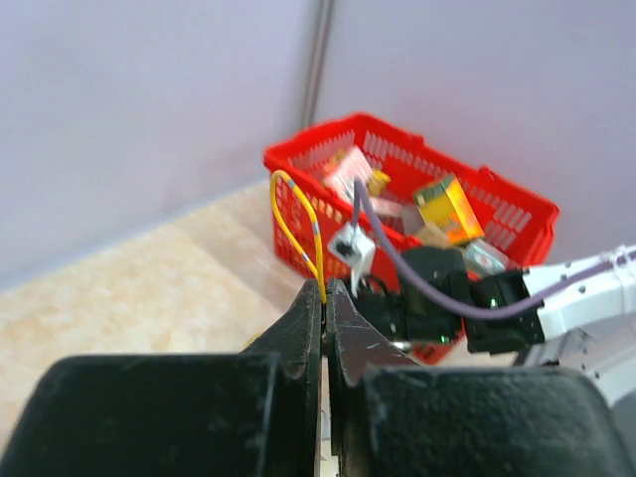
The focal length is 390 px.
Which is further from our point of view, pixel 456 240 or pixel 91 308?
pixel 456 240

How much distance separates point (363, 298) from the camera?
1.531 feet

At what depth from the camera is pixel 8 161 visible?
1.825 ft

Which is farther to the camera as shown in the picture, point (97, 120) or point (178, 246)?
point (178, 246)

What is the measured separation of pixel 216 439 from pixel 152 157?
79.8 cm

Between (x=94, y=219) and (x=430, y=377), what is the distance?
2.652 feet

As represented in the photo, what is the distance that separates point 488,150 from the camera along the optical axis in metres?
0.771

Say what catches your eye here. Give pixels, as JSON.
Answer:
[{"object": "yellow wire", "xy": [292, 214]}]

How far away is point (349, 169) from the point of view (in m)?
0.799

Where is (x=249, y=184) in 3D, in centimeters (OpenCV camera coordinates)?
(-18.7, -14.0, 99.1)

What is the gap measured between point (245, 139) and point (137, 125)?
10.83 inches

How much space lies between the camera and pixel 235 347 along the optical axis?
0.637 m

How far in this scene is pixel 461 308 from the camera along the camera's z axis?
0.387 m

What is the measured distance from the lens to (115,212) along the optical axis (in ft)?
2.430

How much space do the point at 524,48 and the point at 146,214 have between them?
0.779 metres

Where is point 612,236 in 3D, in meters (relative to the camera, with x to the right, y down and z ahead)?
(0.525, -0.006, 0.696)

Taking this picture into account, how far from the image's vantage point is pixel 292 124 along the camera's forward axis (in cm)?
101.6

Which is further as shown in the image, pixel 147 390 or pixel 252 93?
pixel 252 93
